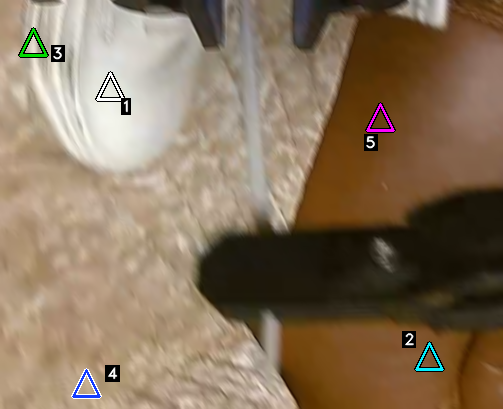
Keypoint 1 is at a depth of 26.1 centimeters.
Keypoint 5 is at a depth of 53.3 centimeters.
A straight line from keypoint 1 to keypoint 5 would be 34.3 centimeters long.
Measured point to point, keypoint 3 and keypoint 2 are 56.8 centimeters apart.
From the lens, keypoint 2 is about 62.1 centimeters away.
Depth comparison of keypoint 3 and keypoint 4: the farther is keypoint 4.
